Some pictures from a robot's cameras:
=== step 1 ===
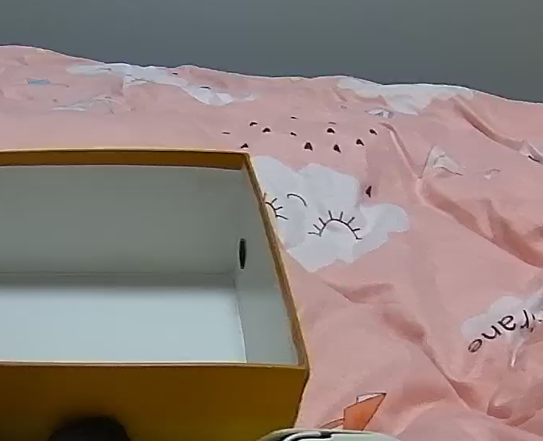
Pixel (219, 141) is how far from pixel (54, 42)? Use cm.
116.6 centimetres.
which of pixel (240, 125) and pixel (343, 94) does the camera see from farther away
Pixel (343, 94).
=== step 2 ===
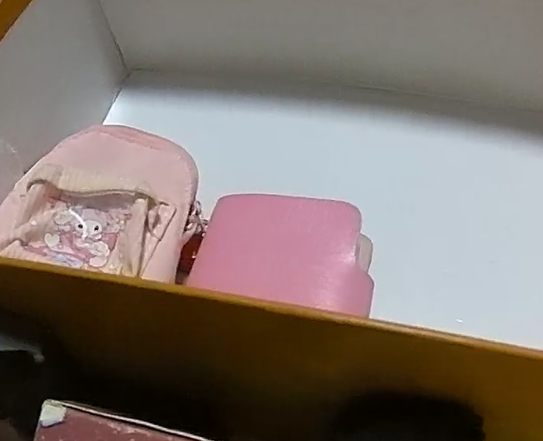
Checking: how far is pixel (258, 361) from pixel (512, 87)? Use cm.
24.3 centimetres.
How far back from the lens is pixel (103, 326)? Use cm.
15.9 centimetres.
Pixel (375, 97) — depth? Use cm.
33.0 centimetres.
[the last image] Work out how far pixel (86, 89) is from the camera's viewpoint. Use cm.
31.6 centimetres.
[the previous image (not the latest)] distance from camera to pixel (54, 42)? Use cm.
157.8 centimetres.
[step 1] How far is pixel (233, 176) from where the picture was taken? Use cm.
42.6 centimetres.
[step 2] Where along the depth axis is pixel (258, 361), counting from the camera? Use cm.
15.2 centimetres.
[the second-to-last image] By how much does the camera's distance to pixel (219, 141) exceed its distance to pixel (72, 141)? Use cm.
9.8 centimetres.
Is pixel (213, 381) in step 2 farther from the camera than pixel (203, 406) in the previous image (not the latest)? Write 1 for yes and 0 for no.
0
